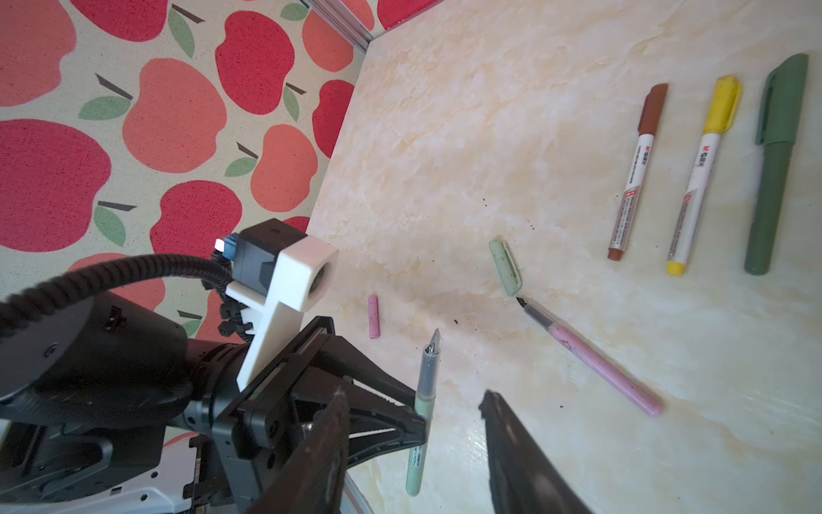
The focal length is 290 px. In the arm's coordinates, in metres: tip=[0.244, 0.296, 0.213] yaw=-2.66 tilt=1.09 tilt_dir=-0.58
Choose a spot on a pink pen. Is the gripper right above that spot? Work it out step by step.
Pink pen: at (623, 384)
Where the gripper would land: (583, 391)
Error right in the picture ~ 0.030 m
Error up in the picture ~ 0.005 m
Picture right, in the arm's axes = (cos(yaw), sin(yaw)) = (cos(-2.66), sin(-2.66)) = (-0.886, -0.463)
Picture up, in the arm's axes = (-sin(yaw), cos(yaw)) = (0.463, -0.886)
Move = error right * picture right + error up * picture up = 0.030 * (-0.886, -0.463) + 0.005 * (0.463, -0.886) = (-0.024, -0.018) m
New position = tip + move = (0.244, 0.296) + (-0.024, -0.018) = (0.220, 0.278) m
Distance to move = sqrt((-0.024)**2 + (-0.018)**2) = 0.030 m
Lined up (within 0.02 m)? 0.030 >= 0.02, so no
